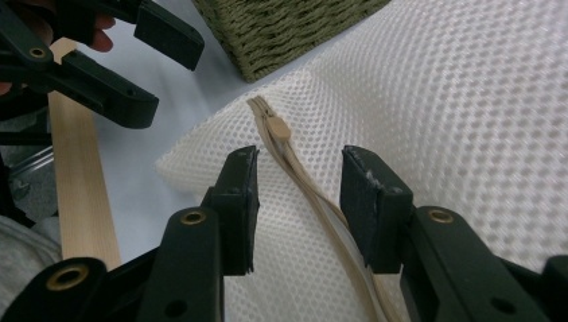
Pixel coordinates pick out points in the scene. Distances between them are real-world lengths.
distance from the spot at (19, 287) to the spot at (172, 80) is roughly 19 centimetres
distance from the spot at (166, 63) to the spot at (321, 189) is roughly 21 centimetres
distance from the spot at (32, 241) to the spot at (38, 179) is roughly 98 centimetres
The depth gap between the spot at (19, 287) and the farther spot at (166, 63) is 7 centimetres.
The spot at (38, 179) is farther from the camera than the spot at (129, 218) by 78 centimetres.
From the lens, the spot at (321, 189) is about 15 centimetres away.
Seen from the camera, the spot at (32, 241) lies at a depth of 23 centimetres.
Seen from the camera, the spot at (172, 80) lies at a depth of 26 centimetres.
